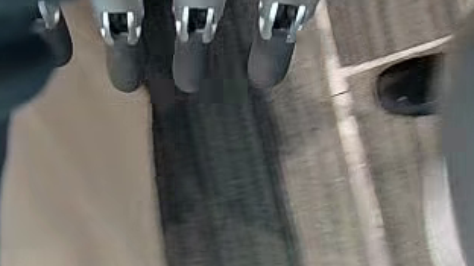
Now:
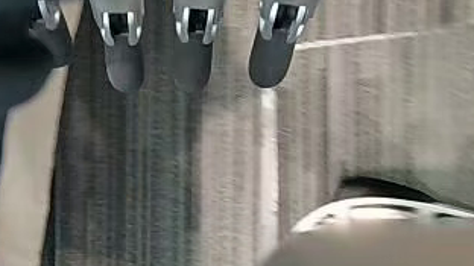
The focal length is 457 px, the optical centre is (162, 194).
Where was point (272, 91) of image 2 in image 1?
[349, 116]
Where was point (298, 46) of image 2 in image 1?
[367, 64]
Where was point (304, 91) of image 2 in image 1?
[385, 110]
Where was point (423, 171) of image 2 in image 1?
out of view
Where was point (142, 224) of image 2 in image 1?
out of view
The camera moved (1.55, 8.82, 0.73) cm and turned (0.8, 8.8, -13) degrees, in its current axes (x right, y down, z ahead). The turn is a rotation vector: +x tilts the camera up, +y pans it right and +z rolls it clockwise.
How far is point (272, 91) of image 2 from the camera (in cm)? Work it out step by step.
Same point in image 1: (349, 116)
Lens distortion: small
Without the rotation = (349, 116) rotated by (-0.8, -8.8, 13) degrees = (283, 160)
Parallax in y = 160 - 91 = 69 px
Pixels from centre = 160 - 194 = -34 px
Depth = (focal length × move down - pixels from centre × move ahead) / parallax = (457 × 8.82 - (-34) × 0.73) / 69 = (4030.74 - (-24.82)) / 69 = 4055.56 / 69 = 58.8 cm
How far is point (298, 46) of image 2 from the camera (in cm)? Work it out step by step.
Same point in image 1: (367, 64)
Lens distortion: small
Without the rotation = (367, 64) rotated by (-0.8, -8.8, 13) degrees = (309, 117)
Parallax in y = 117 - 46 = 71 px
Pixels from centre = 117 - 194 = -77 px
Depth = (focal length × move down - pixels from centre × move ahead) / parallax = (457 × 8.82 - (-77) × 0.73) / 71 = (4030.74 - (-56.21)) / 71 = 4086.95 / 71 = 57.6 cm
